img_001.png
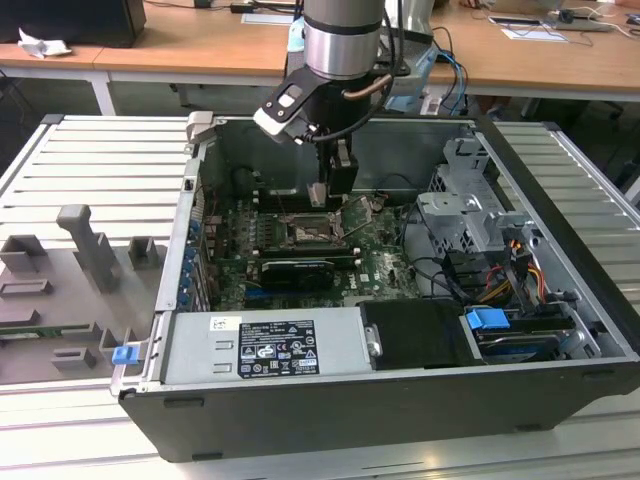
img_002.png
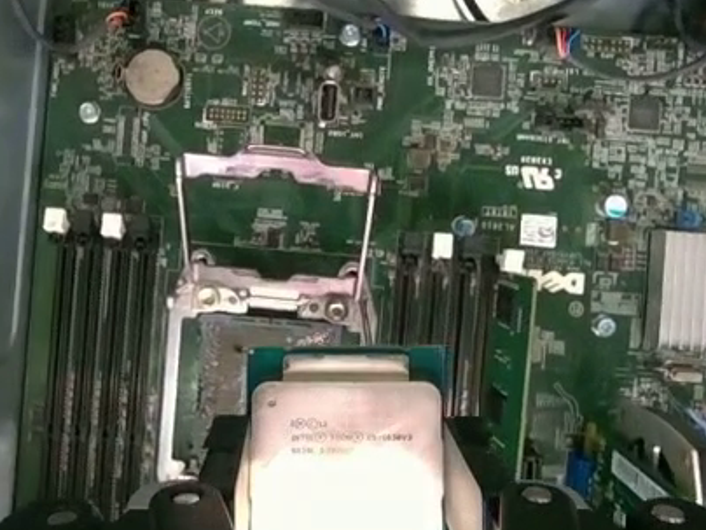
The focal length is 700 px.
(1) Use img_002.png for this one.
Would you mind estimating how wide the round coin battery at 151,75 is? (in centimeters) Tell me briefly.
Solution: Probably around 2.1 centimeters.
